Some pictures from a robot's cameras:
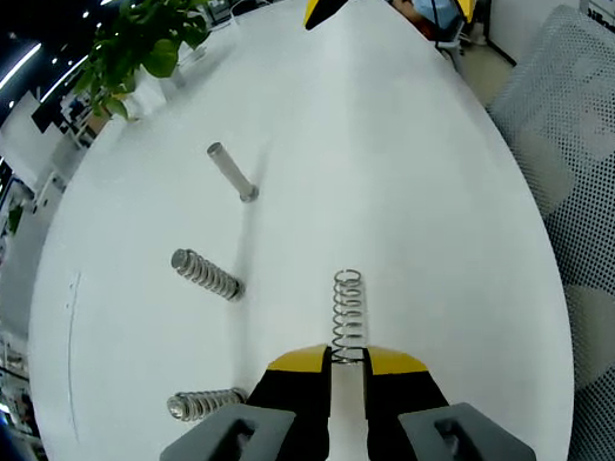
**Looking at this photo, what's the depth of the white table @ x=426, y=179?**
It's about 165 millimetres away.

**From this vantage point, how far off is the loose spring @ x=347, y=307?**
It's roughly 139 millimetres from the lens.

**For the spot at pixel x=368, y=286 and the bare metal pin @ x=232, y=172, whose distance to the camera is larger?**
Farther: the bare metal pin @ x=232, y=172

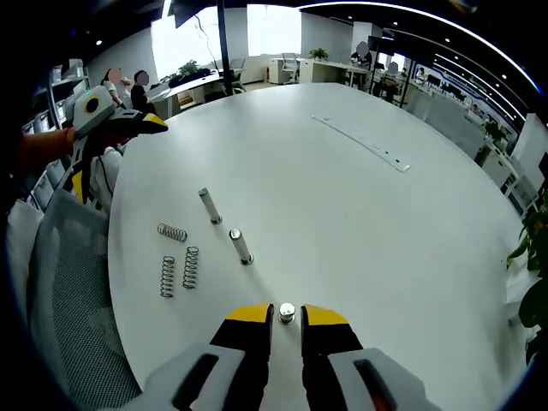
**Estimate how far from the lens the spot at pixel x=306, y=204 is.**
It's about 262 millimetres away.

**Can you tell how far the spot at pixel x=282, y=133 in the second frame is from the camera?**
396 millimetres from the camera.

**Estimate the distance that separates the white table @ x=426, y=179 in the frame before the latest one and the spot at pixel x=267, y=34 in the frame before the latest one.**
It comes to 645 millimetres.

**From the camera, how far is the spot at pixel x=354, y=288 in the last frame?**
Roughly 187 millimetres.

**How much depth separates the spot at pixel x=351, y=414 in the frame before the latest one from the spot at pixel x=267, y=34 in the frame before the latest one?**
411 millimetres, approximately.

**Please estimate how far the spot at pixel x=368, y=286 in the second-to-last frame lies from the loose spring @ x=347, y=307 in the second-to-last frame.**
Just about 18 millimetres.

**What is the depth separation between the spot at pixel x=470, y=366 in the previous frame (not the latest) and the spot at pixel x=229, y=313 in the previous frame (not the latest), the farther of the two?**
About 61 millimetres.

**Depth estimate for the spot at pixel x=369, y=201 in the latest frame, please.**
It's about 266 millimetres away.

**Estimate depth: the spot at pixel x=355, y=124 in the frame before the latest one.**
Estimated at 215 millimetres.

